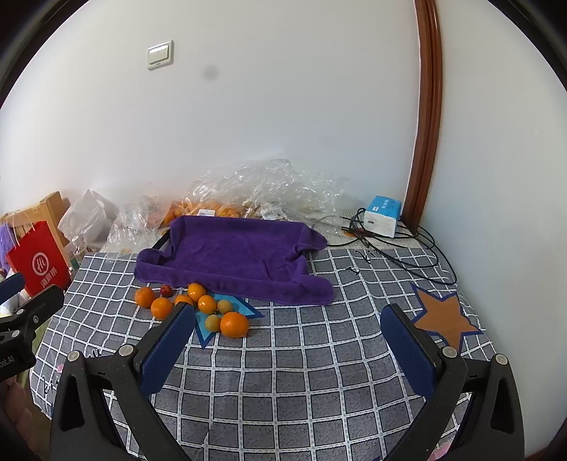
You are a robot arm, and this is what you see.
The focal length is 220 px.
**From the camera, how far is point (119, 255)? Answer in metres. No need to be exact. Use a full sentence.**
The camera sees point (119, 255) at a depth of 0.42 m.

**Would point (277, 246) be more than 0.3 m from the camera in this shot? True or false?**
True

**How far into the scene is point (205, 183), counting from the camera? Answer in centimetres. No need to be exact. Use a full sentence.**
The z-distance from the camera to point (205, 183) is 57 cm.

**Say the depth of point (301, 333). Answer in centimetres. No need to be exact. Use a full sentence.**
From the lens, point (301, 333) is about 31 cm away.

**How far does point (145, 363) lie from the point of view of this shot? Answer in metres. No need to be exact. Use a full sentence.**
The distance between the lens and point (145, 363) is 0.06 m.

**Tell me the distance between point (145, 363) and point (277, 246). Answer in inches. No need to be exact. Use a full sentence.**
The direct distance between point (145, 363) and point (277, 246) works out to 17 in.

